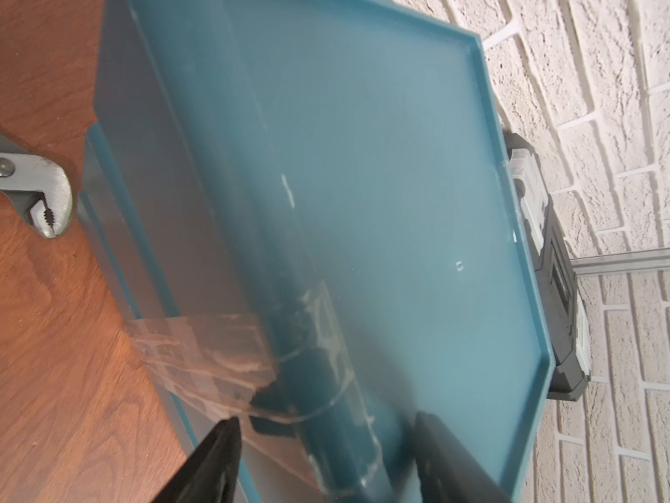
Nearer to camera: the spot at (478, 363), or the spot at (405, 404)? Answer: the spot at (405, 404)
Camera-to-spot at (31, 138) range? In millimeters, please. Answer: 207 millimeters
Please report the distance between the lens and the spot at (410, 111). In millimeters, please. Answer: 123 millimeters
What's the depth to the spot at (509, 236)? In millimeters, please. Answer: 177 millimeters
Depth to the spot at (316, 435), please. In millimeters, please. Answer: 64 millimeters
